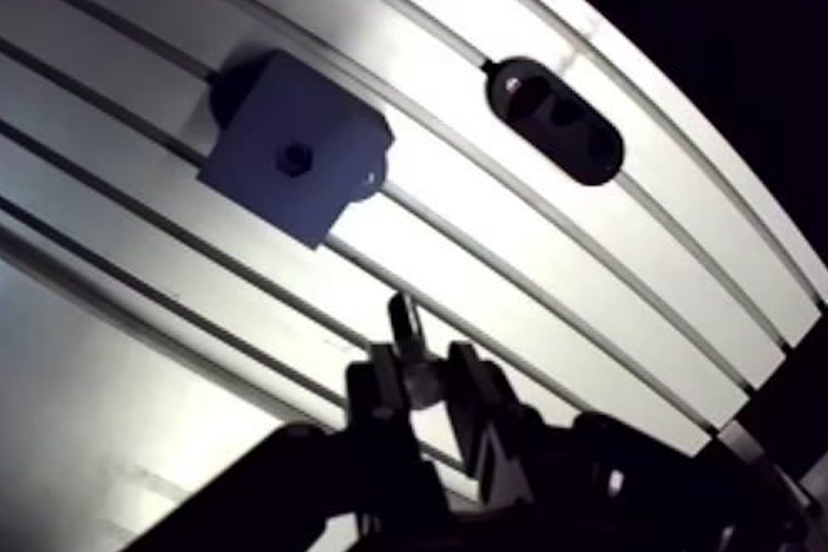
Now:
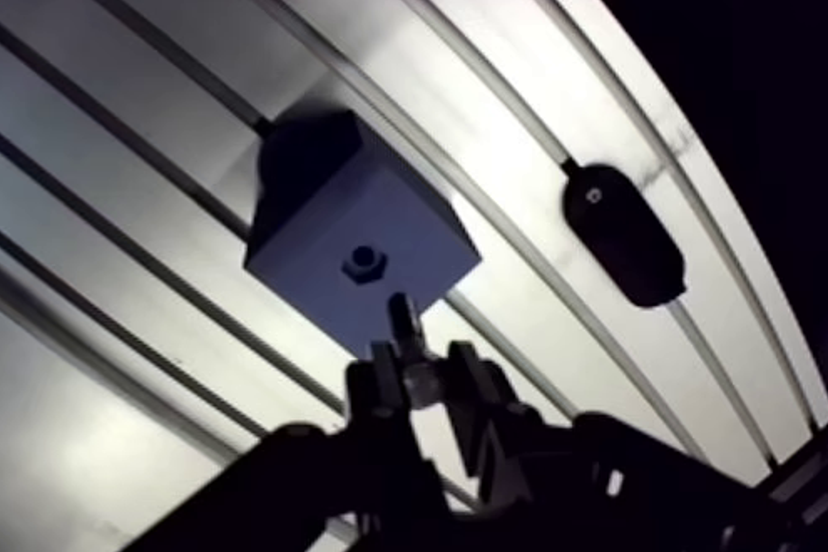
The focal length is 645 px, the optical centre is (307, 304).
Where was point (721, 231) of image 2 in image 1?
[657, 105]
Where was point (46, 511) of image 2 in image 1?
[84, 464]
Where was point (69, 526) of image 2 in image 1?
[105, 473]
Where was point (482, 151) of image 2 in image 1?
[402, 64]
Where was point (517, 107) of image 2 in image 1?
[428, 22]
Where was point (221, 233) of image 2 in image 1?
[191, 171]
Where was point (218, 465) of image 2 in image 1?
[227, 393]
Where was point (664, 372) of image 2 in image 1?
[637, 253]
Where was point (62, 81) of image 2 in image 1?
[48, 70]
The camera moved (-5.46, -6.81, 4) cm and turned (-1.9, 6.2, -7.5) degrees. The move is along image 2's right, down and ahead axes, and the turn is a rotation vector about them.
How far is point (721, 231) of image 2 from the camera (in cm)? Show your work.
Match in image 1: (657, 105)
Lens distortion: too large to triangulate
Depth ≈ 34.0 cm
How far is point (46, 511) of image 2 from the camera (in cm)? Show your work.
Match in image 1: (84, 464)
Lens distortion: too large to triangulate
Depth ≈ 43.9 cm
